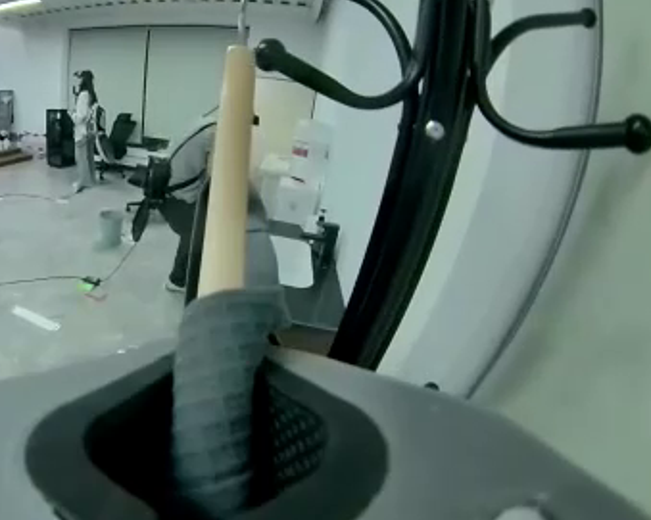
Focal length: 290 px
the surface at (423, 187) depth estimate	20.9 cm
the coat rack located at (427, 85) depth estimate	17.7 cm
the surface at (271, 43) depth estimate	14.9 cm
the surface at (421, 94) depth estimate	18.3 cm
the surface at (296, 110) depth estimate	366.6 cm
